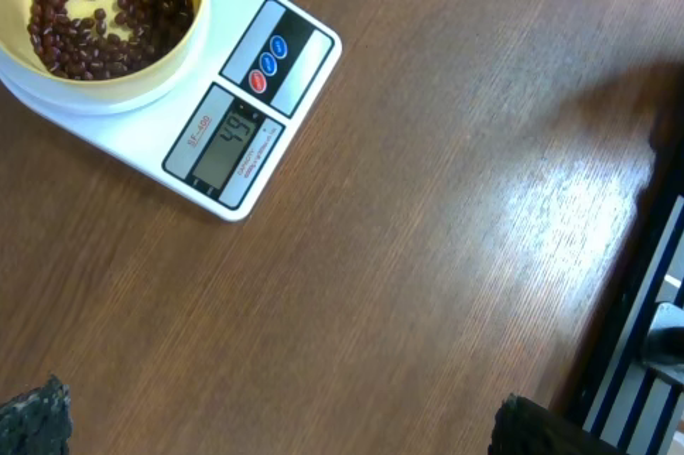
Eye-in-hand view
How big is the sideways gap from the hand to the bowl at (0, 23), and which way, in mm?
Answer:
About 152mm left.
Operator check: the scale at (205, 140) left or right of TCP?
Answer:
Left, I think.
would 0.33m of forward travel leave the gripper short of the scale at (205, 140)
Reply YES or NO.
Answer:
NO
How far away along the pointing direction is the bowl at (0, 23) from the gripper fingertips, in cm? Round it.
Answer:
20cm forward.
